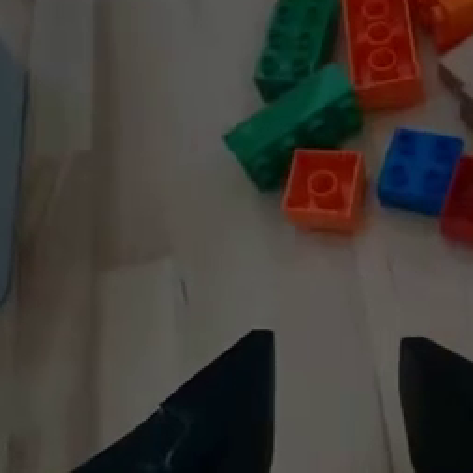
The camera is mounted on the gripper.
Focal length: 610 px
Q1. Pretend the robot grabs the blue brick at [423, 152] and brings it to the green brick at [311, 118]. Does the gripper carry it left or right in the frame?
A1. Left

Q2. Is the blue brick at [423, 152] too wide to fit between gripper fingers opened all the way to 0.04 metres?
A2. No

